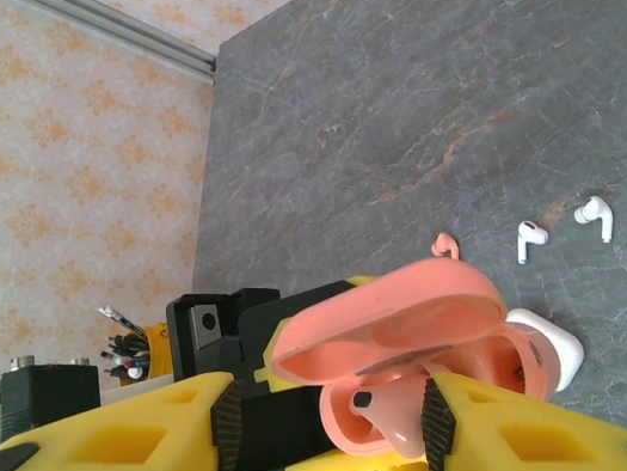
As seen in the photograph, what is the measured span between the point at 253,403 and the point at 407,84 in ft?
1.335

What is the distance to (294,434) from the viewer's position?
151 millimetres

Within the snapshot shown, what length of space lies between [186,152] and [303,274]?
399 mm

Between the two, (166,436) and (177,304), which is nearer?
(166,436)

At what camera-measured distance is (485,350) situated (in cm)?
10.6

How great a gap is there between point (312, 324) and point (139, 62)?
78.8 cm

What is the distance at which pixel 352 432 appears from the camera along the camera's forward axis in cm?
12.5

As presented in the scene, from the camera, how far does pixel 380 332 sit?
10.4cm

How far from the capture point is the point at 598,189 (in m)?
0.331

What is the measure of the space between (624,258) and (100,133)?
70.8 centimetres

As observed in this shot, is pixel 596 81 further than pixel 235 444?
Yes

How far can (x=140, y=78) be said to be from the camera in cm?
77.6

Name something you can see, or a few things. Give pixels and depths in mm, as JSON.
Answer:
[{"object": "white earbud", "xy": [528, 239], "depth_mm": 355}]

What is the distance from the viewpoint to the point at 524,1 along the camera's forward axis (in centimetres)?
39.2

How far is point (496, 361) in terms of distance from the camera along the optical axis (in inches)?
4.13

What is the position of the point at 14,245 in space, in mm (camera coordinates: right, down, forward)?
(-407, 13, 647)

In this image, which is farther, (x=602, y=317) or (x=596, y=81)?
(x=596, y=81)

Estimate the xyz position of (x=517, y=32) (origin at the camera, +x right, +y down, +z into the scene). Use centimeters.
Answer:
(17.9, -17.8, 39.4)
